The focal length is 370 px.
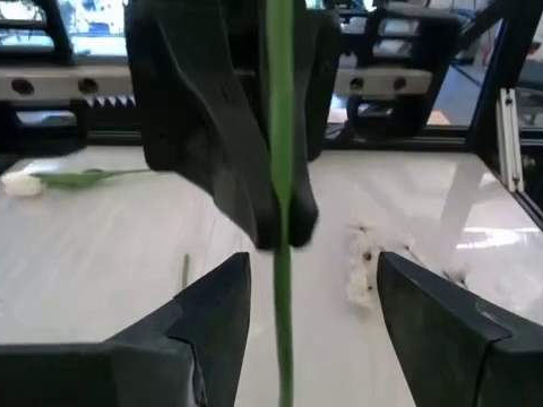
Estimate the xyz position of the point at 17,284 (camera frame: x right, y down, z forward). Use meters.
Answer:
(-0.246, 0.079, 0.357)

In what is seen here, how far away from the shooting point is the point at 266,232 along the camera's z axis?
0.276 ft

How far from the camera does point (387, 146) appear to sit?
588mm

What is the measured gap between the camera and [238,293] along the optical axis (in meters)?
0.09

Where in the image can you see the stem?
[284, 283]

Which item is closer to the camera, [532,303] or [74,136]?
[74,136]

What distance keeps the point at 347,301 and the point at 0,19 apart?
1.016ft

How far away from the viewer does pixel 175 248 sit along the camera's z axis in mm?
401

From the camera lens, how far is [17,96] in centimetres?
12.7

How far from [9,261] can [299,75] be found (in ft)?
1.33

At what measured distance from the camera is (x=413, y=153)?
0.59m

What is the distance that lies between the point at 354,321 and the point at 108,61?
0.28 metres

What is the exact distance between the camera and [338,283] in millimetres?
358

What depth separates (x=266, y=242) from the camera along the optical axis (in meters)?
0.09

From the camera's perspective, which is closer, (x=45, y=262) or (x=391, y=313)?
(x=391, y=313)

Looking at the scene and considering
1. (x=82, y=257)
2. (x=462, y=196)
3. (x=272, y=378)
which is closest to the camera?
(x=272, y=378)

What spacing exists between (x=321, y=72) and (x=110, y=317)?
0.29 m

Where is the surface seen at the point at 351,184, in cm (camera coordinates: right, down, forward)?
(11.1, -2.6, 50.7)
